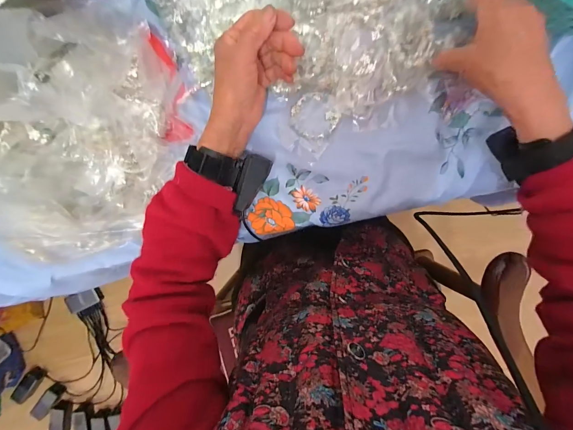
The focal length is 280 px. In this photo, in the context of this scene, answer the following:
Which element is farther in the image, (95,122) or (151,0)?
(151,0)

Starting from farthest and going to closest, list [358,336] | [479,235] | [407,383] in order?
[479,235], [358,336], [407,383]

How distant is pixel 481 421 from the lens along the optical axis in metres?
0.173

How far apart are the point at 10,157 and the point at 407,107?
0.451 m

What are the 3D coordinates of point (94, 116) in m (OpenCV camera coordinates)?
(-0.210, -0.107, 0.304)

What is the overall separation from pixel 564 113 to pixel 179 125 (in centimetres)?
39.2

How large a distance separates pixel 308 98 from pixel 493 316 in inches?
15.26

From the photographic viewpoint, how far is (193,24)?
13.53 inches

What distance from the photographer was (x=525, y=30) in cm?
24.9

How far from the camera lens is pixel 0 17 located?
26.6 cm

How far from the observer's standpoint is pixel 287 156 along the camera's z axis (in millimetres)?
353

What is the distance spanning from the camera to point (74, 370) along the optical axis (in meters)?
1.207

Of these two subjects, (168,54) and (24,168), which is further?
(168,54)

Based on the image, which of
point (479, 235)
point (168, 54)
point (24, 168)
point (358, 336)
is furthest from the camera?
point (479, 235)

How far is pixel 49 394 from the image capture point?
1.169m

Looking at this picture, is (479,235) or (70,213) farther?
(479,235)

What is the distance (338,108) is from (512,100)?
17.2 centimetres

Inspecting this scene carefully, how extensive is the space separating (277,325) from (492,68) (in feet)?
1.079

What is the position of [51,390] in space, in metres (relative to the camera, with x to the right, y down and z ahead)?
(-0.981, 0.735, 1.170)

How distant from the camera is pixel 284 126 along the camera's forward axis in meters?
0.350

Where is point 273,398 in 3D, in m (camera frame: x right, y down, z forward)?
(-0.010, 0.137, 0.208)

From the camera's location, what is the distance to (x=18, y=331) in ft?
3.646

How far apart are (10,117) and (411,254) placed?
0.626 meters
